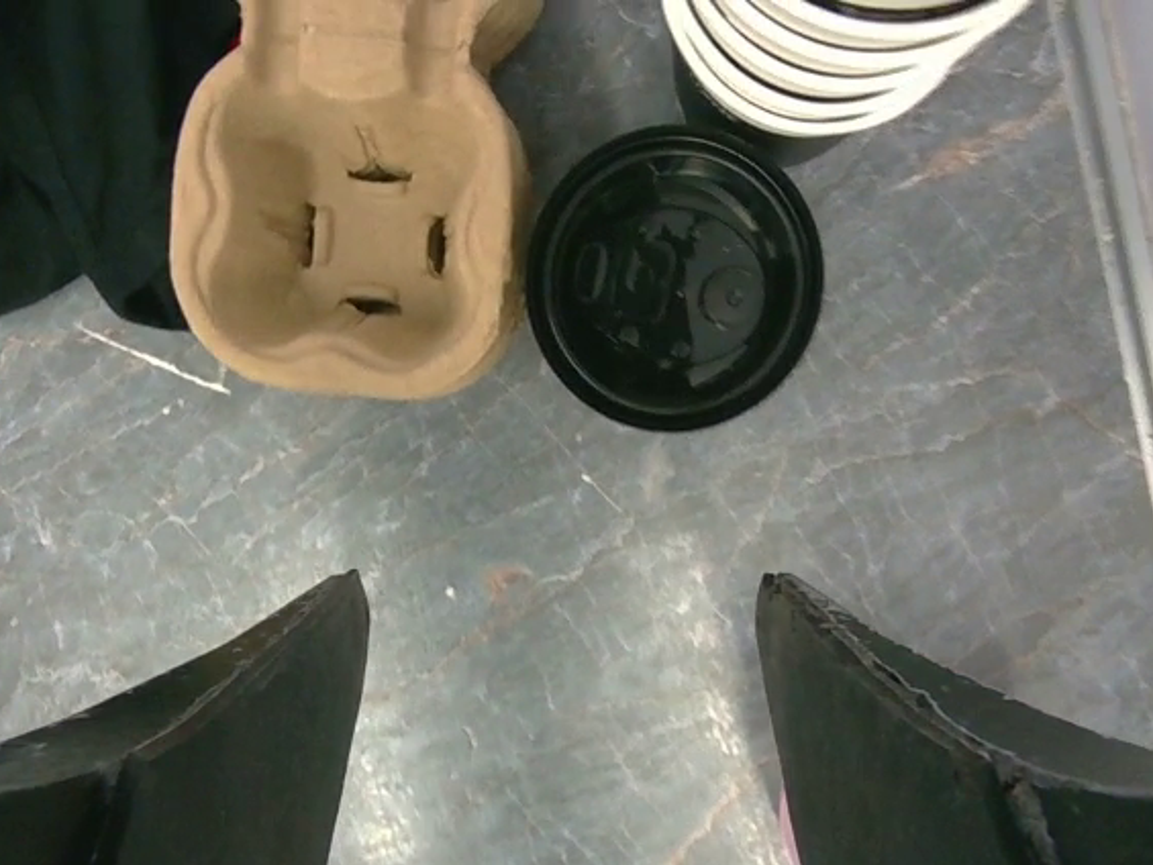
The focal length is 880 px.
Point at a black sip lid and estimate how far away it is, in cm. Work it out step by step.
Position in the image: (678, 266)
Edges: (675, 127), (675, 429)
Apparent size = 429 − 127 = 302 px
True size ≈ 9.0 cm
Distance from the camera = focal length × true size / apparent size = 880 × 9.0 / 302 = 26.2 cm
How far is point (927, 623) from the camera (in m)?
0.355
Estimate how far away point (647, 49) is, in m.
0.337
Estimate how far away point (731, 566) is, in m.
0.356
